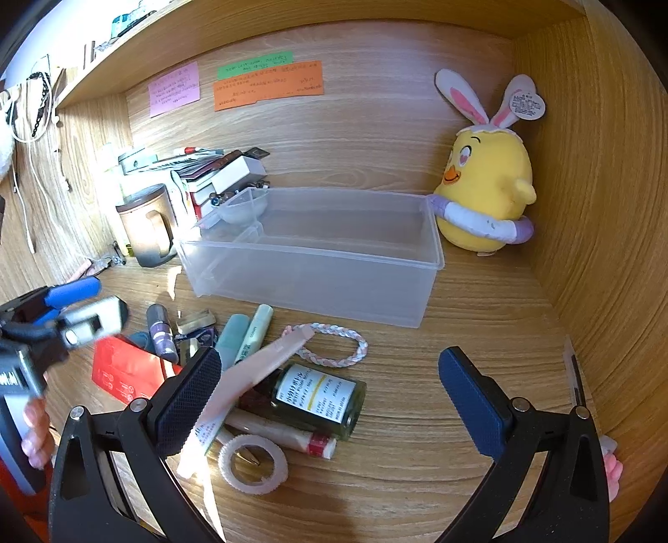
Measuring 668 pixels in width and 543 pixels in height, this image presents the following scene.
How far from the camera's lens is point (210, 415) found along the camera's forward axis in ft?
0.436

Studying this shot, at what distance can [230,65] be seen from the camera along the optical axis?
31.7 centimetres

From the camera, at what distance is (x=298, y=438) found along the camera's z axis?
13.9cm

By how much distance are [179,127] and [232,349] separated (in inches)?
18.75

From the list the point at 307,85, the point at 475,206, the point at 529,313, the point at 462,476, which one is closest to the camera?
the point at 462,476

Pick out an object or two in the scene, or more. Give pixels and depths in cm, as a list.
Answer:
- wood-grain desk (418, 460): 13.1 cm

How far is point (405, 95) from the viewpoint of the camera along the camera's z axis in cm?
31.8

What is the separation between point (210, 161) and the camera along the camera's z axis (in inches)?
14.90

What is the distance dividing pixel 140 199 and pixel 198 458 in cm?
32.8

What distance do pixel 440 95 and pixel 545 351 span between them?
1.246 feet

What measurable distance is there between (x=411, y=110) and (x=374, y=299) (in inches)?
12.50

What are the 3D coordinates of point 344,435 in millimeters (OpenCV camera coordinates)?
(9, 95, 136)

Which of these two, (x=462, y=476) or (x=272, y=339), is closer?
(x=462, y=476)

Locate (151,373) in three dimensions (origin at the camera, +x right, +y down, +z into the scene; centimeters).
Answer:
(-14.2, 7.6, 16.0)

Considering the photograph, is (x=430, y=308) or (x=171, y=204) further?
(x=171, y=204)

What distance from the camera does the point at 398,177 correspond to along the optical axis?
0.405 m

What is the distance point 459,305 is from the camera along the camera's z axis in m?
0.245

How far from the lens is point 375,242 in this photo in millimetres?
351
